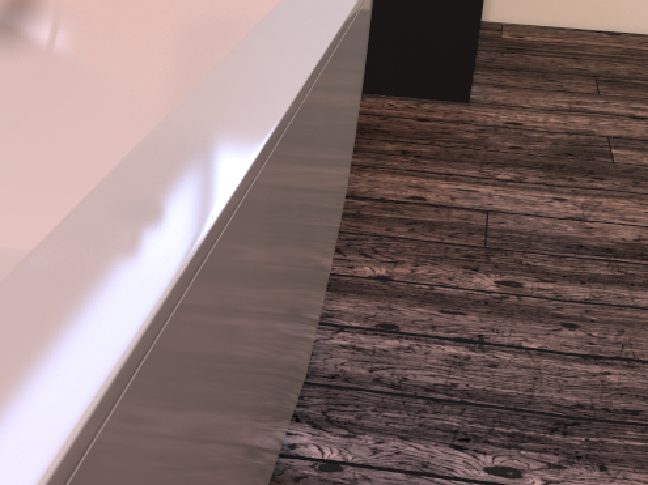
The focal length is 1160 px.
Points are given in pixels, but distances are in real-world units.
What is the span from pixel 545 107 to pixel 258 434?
93.8 inches

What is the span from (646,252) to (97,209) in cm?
185

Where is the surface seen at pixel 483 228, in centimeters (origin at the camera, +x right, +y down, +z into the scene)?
(34, -3, 249)

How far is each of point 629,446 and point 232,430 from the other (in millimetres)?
971

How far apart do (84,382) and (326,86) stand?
709 millimetres

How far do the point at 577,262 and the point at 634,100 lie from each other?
50.3 inches

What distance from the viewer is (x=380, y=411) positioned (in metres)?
1.80

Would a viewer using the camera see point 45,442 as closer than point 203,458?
Yes

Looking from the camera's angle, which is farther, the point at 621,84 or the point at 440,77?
the point at 621,84

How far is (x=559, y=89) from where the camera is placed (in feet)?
11.6

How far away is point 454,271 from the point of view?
2282 mm

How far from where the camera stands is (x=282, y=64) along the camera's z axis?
1112 millimetres

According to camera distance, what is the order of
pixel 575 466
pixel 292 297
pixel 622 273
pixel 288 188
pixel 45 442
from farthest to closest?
pixel 622 273 > pixel 575 466 > pixel 292 297 > pixel 288 188 > pixel 45 442

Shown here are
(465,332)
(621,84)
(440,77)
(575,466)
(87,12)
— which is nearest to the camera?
(87,12)

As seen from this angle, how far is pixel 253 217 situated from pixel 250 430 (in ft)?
0.87

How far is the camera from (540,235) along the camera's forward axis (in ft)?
8.10

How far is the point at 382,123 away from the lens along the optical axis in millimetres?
3132

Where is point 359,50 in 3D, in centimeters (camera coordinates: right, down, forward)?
(5, -25, 150)

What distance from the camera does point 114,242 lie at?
71 centimetres

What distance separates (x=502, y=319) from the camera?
2102 millimetres

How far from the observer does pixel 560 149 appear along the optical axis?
301 centimetres

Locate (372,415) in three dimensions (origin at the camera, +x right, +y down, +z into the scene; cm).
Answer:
(7, 27, 178)

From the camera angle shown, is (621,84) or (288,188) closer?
(288,188)
